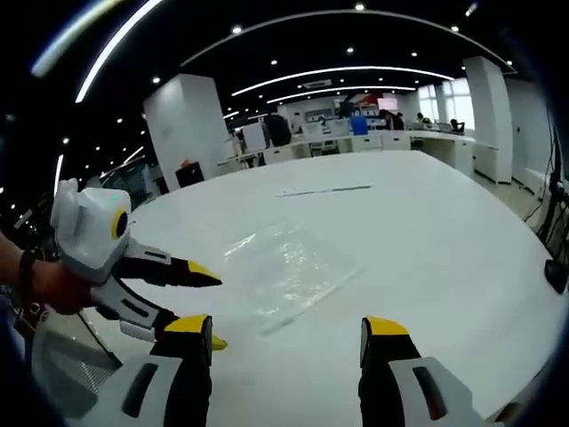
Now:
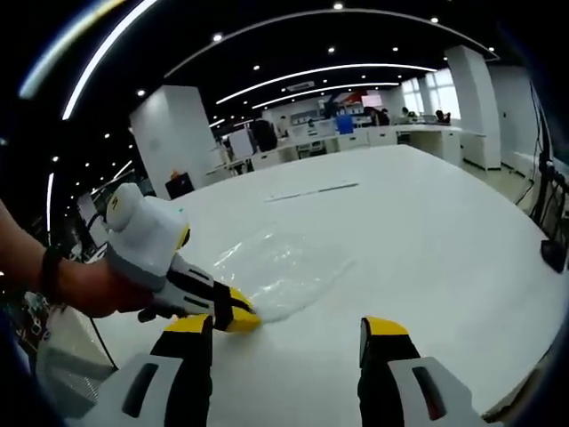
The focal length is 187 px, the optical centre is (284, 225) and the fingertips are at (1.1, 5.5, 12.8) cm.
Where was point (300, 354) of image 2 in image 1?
[302, 357]
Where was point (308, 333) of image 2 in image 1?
[313, 336]
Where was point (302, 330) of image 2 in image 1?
[307, 333]
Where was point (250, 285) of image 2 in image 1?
[258, 280]
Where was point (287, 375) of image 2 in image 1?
[288, 379]
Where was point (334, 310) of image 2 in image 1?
[340, 313]
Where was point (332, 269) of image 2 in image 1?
[340, 271]
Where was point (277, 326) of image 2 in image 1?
[282, 327]
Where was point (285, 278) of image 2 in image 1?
[294, 277]
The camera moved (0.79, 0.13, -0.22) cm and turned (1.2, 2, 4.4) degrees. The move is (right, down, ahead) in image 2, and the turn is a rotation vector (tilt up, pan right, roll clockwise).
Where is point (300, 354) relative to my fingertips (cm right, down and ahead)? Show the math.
Match in image 1: (302, 357)
Lens distortion: too large to triangulate
Depth ≈ 15.8 cm
Right of the camera ≈ 1.6 cm
Down from the camera ≈ 13.1 cm
Offset = (right, down, depth) − fingertips = (1.6, 13.1, 15.8) − (1.1, 5.5, 12.8) = (0.5, 7.6, 3.0) cm
Between the fingers? no
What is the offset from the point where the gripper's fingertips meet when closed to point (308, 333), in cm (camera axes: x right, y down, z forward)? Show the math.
Match in image 1: (313, 336)
Lens distortion: too large to triangulate
Depth ≈ 17.7 cm
Right of the camera ≈ 2.6 cm
Down from the camera ≈ 11.6 cm
Offset = (right, down, depth) − fingertips = (2.6, 11.6, 17.7) − (1.1, 5.5, 12.8) = (1.5, 6.1, 4.9) cm
Between the fingers? no
